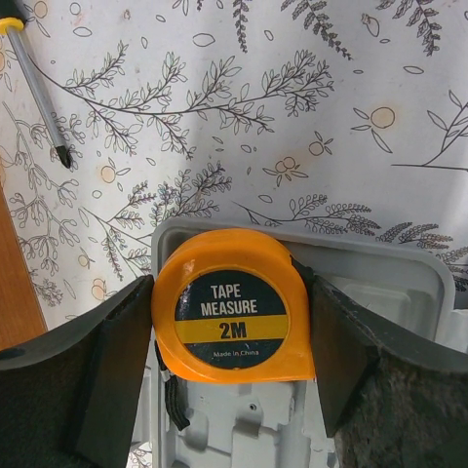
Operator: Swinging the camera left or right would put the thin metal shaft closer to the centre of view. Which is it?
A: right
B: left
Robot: B
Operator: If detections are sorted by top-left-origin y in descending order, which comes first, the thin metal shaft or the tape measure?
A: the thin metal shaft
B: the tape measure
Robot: B
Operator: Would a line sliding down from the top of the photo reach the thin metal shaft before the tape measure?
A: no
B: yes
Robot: B
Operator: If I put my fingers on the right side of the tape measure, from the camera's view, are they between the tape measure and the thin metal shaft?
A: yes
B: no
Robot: B
